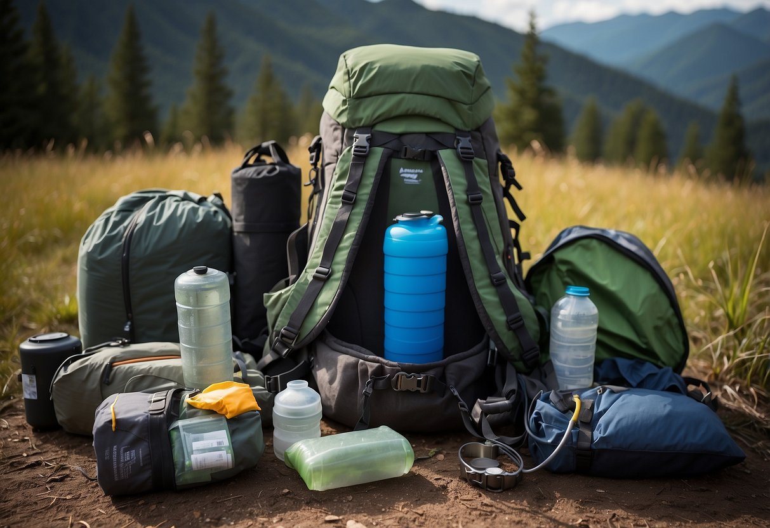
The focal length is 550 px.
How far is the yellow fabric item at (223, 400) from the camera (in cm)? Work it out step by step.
Endpoints: (190, 406), (251, 388)
Real span ≈ 28.9 cm
Span in pixels = √((251 - 190)² + (406 - 388)²) = 64 px
Depth = focal length · real span / span in pixels = 550 · 28.9 / 64 = 248.4 cm
